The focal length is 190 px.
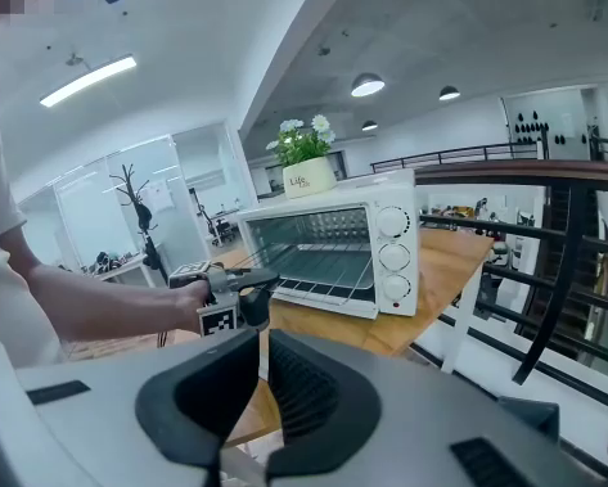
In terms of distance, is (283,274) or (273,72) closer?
(283,274)

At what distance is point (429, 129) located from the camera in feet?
14.630

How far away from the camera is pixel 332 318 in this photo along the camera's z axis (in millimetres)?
450

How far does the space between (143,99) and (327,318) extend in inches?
148.57

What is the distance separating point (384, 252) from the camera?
13.54 inches

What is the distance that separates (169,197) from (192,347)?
3384 mm

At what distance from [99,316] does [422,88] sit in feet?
19.411

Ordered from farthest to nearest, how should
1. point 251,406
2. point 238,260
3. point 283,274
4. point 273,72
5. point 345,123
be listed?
point 345,123 → point 273,72 → point 238,260 → point 283,274 → point 251,406

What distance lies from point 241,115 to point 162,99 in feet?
4.368

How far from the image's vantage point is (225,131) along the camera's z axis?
2.776m

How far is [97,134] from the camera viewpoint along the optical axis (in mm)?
1677

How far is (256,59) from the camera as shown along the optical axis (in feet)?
4.994

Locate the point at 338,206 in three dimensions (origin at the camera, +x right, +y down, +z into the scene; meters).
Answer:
(0.066, -0.069, 0.363)

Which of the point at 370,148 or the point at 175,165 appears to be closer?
the point at 175,165

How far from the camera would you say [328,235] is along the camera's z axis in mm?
699

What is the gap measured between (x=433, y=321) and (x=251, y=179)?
329.4cm

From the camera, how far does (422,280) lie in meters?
0.501

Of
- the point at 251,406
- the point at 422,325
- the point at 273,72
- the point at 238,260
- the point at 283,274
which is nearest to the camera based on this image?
the point at 251,406

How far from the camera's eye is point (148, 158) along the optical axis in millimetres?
2303

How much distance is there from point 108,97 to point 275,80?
2.708 meters

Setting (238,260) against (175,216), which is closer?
(238,260)

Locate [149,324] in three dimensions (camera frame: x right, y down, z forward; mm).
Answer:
(-196, 111, 193)

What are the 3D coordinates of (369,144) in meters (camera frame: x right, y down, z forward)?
(2.169, -3.089, 5.730)
